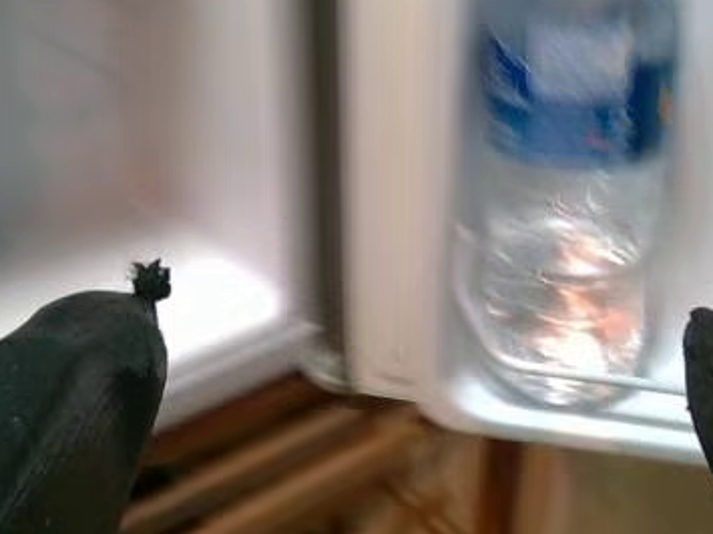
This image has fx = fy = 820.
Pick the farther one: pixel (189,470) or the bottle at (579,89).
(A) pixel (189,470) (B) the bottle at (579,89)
A
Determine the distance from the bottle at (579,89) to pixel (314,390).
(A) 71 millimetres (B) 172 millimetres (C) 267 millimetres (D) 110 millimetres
C
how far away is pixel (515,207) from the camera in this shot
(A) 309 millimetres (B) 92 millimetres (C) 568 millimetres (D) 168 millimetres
A
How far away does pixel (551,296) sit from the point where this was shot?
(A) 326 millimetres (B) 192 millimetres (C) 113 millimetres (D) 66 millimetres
A
